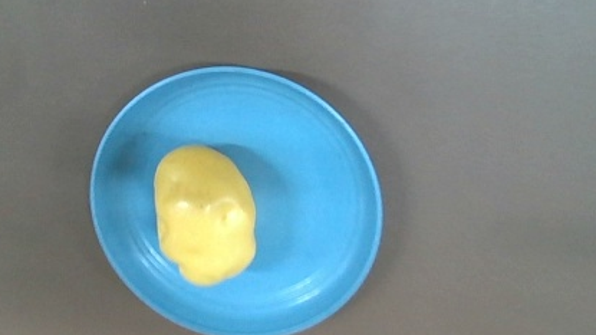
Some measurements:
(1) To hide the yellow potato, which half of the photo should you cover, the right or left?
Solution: Left.
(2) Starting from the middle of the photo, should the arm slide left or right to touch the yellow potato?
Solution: Left.
